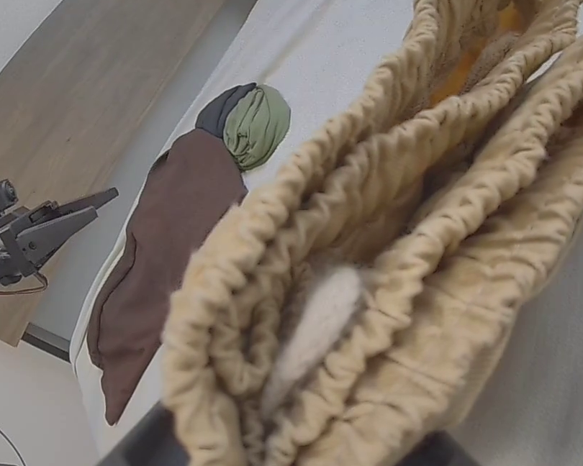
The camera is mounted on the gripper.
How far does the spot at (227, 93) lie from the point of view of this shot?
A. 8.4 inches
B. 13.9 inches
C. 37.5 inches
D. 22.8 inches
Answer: D
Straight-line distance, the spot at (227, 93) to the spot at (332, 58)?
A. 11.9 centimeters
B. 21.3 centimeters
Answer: B
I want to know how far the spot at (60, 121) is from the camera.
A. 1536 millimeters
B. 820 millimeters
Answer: B
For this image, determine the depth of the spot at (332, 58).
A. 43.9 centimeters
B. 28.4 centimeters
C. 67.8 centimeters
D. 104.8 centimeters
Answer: A
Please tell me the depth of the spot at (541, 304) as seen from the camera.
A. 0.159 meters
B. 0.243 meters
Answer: A
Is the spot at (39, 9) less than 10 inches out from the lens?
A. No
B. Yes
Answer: A
